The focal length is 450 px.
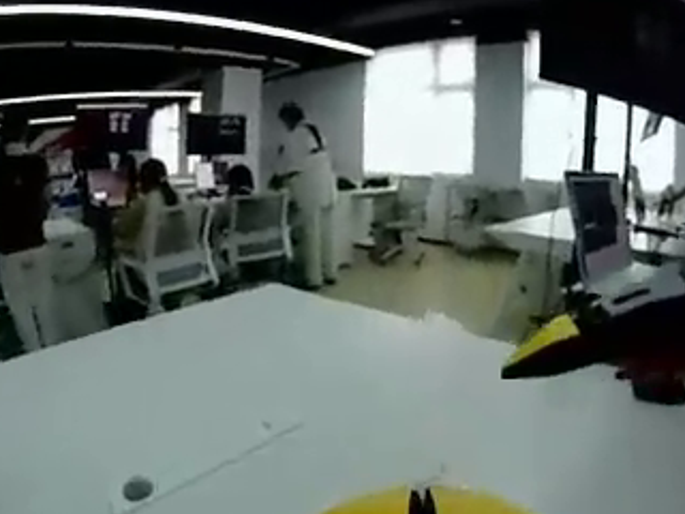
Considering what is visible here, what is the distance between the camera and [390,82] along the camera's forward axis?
5692 millimetres

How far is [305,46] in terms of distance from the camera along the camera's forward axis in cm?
606.4

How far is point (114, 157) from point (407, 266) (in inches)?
117.29

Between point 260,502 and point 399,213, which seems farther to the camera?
point 399,213

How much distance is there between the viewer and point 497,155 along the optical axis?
4920 millimetres

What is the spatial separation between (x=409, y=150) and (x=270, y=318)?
4917mm

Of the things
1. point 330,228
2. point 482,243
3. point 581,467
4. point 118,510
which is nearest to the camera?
point 118,510

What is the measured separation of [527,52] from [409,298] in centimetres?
323.1

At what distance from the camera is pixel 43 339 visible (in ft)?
7.859

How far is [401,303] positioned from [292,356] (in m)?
2.765

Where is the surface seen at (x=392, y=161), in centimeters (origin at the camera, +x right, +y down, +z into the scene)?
(63.3, -124.1, 579.3)

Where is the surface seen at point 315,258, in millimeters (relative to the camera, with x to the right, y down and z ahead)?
(-230, 8, 3874)

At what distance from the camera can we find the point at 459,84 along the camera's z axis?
5.112 metres

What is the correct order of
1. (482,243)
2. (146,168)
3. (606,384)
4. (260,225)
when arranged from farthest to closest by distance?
1. (482,243)
2. (260,225)
3. (146,168)
4. (606,384)

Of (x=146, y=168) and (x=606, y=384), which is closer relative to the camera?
(x=606, y=384)

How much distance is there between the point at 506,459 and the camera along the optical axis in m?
0.496

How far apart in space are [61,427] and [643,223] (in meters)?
1.946

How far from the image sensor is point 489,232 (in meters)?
2.339

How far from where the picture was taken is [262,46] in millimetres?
5813

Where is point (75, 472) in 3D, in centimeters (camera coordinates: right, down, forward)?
(-36.5, 27.0, 47.3)

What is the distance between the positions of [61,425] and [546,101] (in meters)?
5.134

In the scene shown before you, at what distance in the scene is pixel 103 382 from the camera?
723mm

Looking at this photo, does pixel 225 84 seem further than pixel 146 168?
Yes
